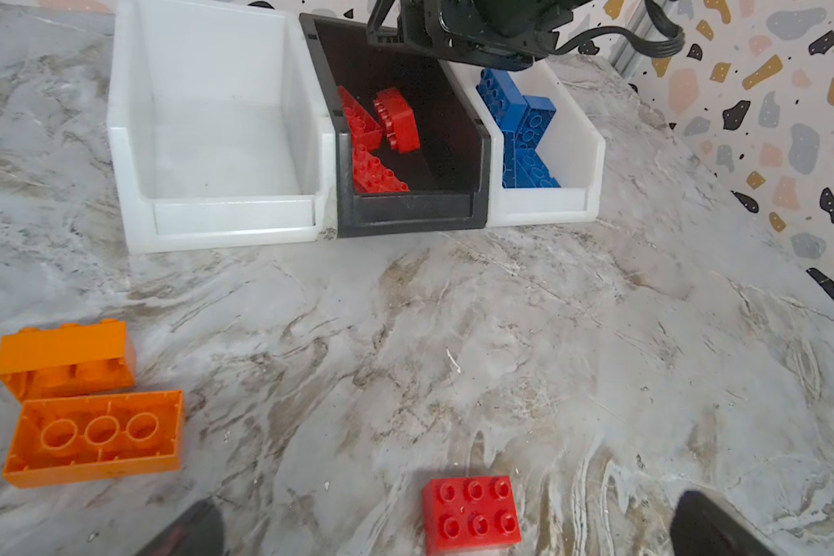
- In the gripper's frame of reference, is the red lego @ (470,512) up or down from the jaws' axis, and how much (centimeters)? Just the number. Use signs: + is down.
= 13.0
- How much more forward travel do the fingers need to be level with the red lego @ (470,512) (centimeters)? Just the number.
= 10.1
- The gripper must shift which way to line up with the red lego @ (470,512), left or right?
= right
